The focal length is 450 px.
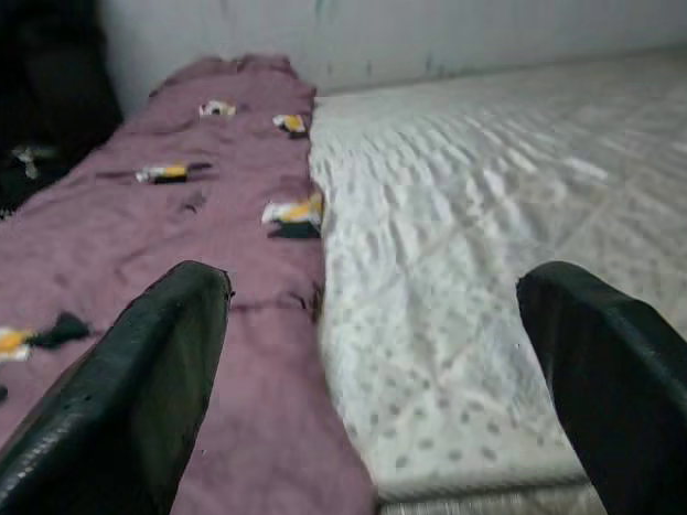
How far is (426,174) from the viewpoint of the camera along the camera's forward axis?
2.111ft

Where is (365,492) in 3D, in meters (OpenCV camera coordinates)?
(0.011, 0.120, 0.232)

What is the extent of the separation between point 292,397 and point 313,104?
3.550ft

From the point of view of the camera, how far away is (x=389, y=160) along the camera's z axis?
72.2 centimetres

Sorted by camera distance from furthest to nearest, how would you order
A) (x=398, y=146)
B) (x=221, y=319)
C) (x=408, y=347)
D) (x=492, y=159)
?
(x=398, y=146), (x=492, y=159), (x=408, y=347), (x=221, y=319)

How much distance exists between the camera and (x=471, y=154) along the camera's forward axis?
68.8 cm

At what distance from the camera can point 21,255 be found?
21.12 inches

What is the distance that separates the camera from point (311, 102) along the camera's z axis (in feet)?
3.893

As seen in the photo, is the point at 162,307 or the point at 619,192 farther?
the point at 619,192

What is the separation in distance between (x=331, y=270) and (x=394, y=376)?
0.160m

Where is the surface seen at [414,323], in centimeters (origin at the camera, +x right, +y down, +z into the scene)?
(5.5, 5.2, 35.5)

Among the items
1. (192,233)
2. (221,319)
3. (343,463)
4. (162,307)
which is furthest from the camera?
(192,233)

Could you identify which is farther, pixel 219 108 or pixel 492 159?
pixel 219 108

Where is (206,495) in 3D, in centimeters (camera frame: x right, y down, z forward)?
(-7.0, 12.1, 23.0)

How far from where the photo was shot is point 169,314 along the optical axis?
0.072 meters

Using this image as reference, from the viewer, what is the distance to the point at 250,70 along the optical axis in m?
1.294

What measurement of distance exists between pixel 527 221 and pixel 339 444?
0.337 m

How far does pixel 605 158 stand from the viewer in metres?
0.607

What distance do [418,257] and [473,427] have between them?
206mm

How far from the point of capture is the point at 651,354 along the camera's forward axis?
0.064 meters

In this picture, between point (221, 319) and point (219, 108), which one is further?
point (219, 108)

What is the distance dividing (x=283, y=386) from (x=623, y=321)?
0.728 feet

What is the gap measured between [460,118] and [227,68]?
0.752m
